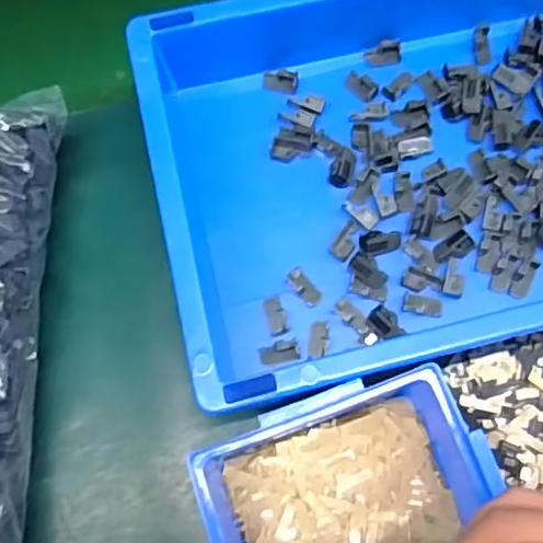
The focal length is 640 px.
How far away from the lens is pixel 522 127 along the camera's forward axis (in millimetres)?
361

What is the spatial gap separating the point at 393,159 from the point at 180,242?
0.134 metres

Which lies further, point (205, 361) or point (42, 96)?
point (42, 96)

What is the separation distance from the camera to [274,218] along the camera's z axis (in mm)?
361

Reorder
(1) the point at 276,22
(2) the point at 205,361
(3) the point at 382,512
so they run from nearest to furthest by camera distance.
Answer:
(2) the point at 205,361 < (3) the point at 382,512 < (1) the point at 276,22

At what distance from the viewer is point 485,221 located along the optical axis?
1.146ft

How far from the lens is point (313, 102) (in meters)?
0.375

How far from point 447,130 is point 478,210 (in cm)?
5.4

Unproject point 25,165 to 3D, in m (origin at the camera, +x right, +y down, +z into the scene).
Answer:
(-0.130, -0.057, 0.352)

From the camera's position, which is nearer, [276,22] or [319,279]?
[319,279]

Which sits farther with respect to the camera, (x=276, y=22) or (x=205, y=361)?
(x=276, y=22)

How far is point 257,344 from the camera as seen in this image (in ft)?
1.119

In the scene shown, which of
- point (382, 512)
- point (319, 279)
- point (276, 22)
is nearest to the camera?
point (382, 512)

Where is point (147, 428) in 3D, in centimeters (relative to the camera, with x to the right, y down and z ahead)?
(-6.6, 8.5, 35.5)

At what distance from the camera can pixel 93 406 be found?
0.360 m

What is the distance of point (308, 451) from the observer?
1.077 feet

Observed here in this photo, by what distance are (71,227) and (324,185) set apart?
0.152 m

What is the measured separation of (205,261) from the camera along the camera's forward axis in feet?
1.161

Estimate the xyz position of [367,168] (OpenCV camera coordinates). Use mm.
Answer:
(55, -59, 361)

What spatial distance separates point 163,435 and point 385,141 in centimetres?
20.4

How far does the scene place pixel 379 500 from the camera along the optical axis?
0.319m

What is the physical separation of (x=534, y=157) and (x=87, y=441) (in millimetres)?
296

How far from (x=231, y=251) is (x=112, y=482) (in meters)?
0.138
